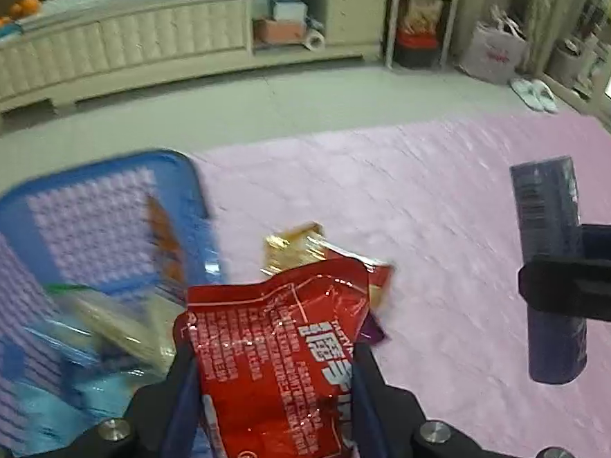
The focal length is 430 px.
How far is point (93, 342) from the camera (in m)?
0.292
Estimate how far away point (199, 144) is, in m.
1.267
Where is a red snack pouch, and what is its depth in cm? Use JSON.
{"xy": [275, 344], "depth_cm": 10.6}
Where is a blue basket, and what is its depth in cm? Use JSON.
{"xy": [75, 226], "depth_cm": 32.4}
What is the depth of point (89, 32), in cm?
126.7
